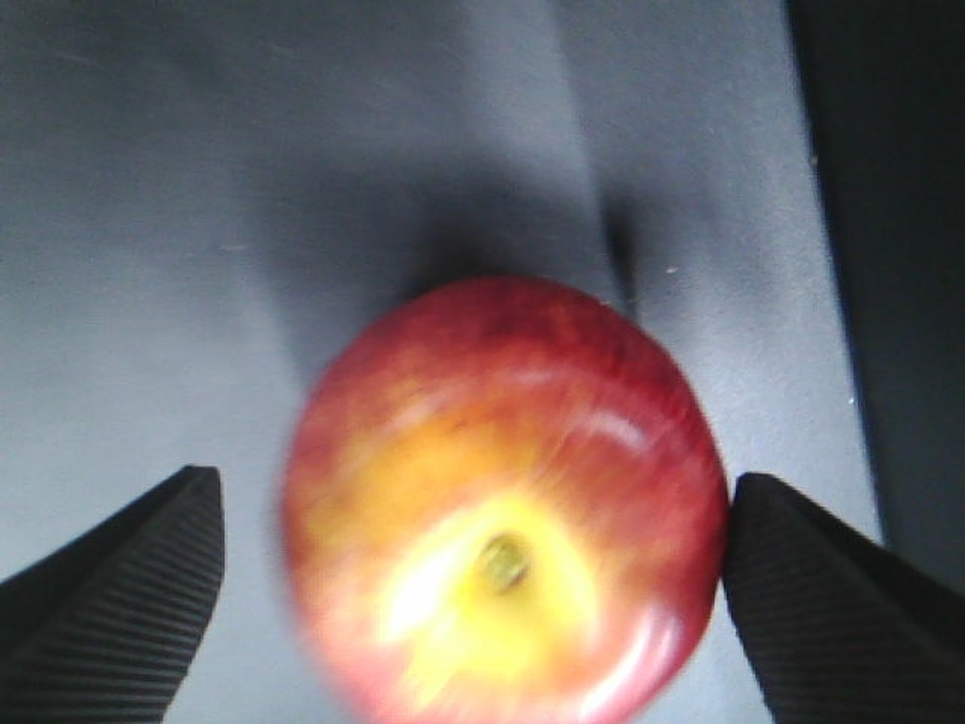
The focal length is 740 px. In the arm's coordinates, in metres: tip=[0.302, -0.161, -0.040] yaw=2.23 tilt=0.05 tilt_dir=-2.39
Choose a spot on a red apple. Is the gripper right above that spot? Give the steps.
Red apple: pixel (513, 454)
Spot straight below the gripper: (489, 525)
Offset right in the image ~ 0.003 m
Offset up in the image ~ 0.017 m
Image right, in the arm's axes = (cos(yaw), sin(yaw)) = (cos(2.23), sin(2.23)) = (-0.612, 0.790)
Image up, in the arm's axes = (-sin(yaw), cos(yaw)) = (-0.790, -0.612)
Move = offset right * image right + offset up * image up = 0.003 * (-0.612, 0.790) + 0.017 * (-0.790, -0.612) = (-0.015, -0.008) m
Target = tip + move = (0.302, -0.161) + (-0.015, -0.008) = (0.287, -0.169) m
Length of the move = sqrt((-0.015)**2 + (-0.008)**2) = 0.017 m
Lined up (within 0.02 m)? 0.017 < 0.02, so yes
